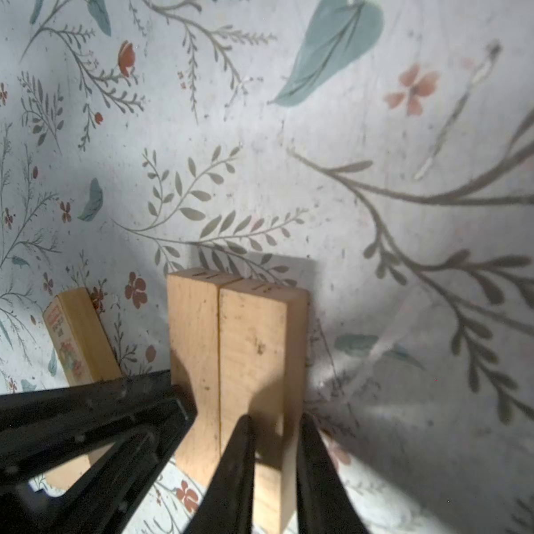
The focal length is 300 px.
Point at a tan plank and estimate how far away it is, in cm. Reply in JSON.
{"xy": [263, 310], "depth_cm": 8.7}
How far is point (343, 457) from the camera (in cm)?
9.6
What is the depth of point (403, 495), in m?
0.087
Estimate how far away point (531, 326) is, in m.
0.066
